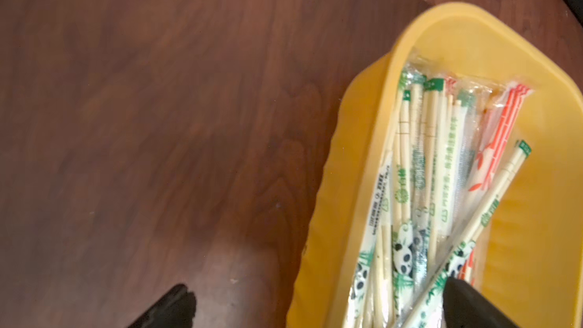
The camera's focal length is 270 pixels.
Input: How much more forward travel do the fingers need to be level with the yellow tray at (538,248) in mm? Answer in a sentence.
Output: Measured along the approach axis, the fingertips are short of the yellow tray by 72 mm.
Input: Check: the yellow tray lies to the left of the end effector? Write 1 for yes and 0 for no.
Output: 0
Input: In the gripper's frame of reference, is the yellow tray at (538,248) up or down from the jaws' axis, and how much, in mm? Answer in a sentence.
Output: The gripper's vertical error to the yellow tray at (538,248), expressed in its own frame, is 65 mm down.
